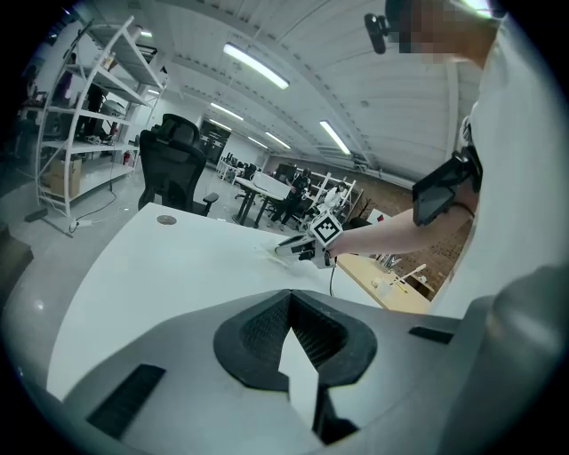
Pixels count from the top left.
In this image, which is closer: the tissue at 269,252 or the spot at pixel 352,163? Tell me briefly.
Looks like the tissue at 269,252.
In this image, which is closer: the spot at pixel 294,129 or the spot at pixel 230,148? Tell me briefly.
Looks like the spot at pixel 294,129.
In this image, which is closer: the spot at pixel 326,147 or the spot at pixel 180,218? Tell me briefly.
Looks like the spot at pixel 180,218.
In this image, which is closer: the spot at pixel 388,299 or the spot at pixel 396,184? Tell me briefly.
Looks like the spot at pixel 388,299.
